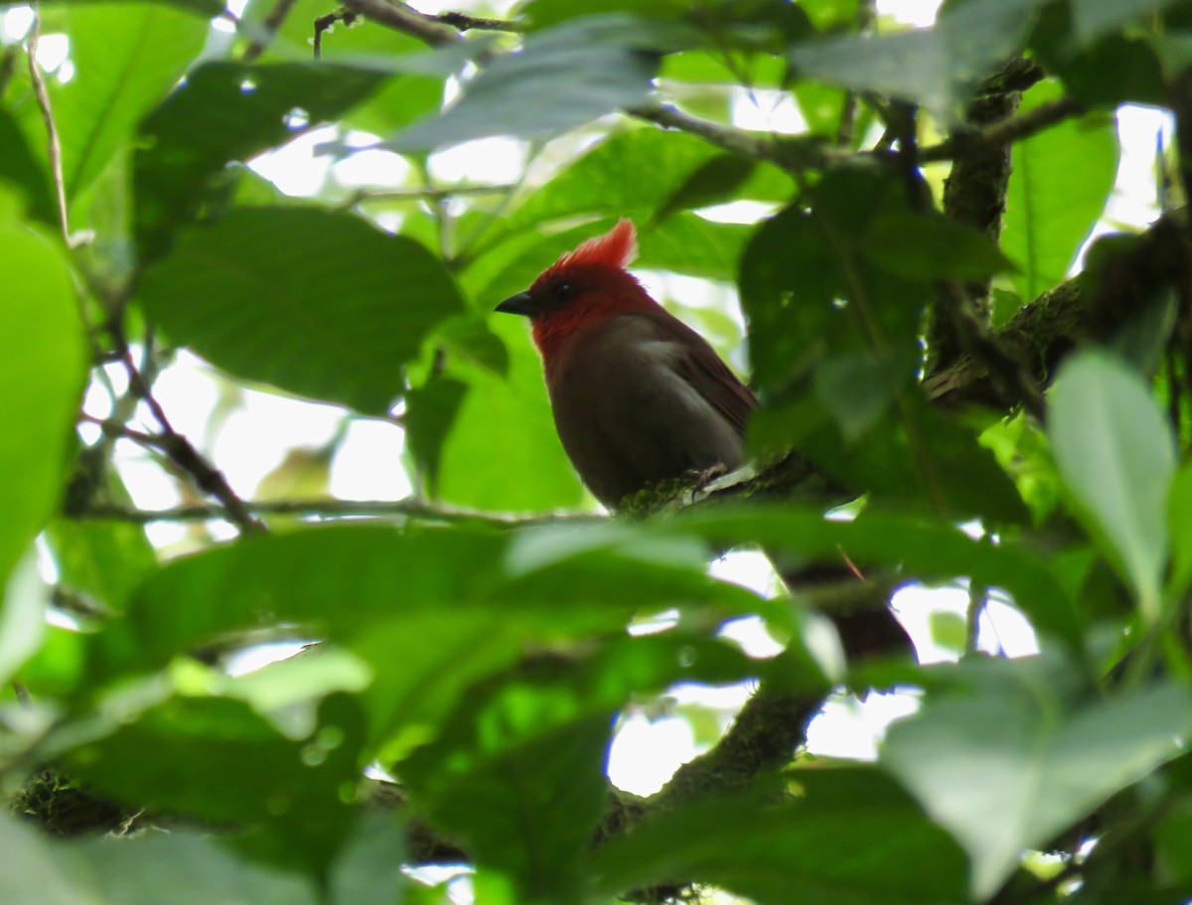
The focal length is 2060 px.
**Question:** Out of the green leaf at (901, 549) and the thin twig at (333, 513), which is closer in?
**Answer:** The green leaf

